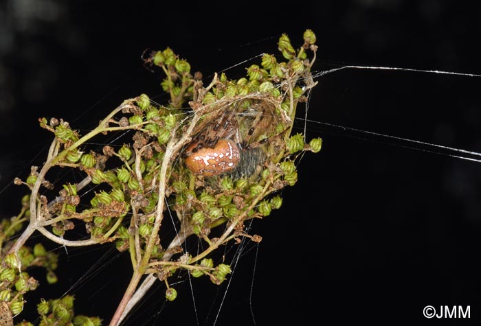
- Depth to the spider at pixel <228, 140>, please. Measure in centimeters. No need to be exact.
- 18 cm
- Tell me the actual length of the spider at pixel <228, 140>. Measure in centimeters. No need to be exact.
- 2 cm
